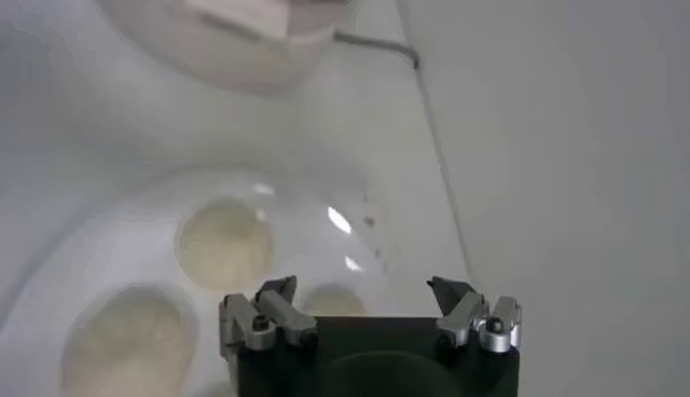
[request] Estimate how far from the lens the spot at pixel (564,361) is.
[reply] roughly 38.0 centimeters
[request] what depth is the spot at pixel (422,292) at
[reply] roughly 41.7 centimeters
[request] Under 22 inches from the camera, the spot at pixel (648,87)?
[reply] yes
